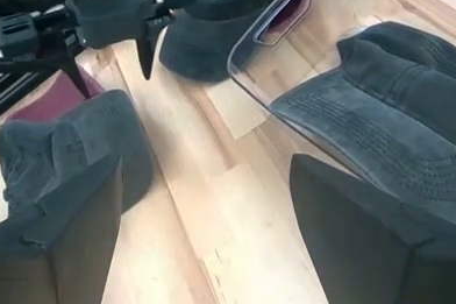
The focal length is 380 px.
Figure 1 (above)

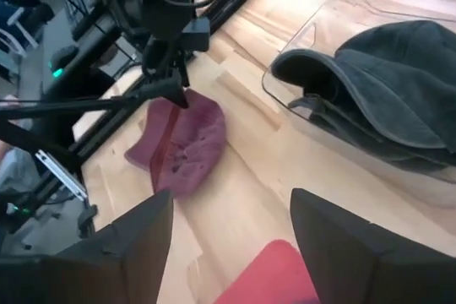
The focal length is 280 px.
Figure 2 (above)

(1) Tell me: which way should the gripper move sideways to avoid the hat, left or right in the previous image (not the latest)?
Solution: left
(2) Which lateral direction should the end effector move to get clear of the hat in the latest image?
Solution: left
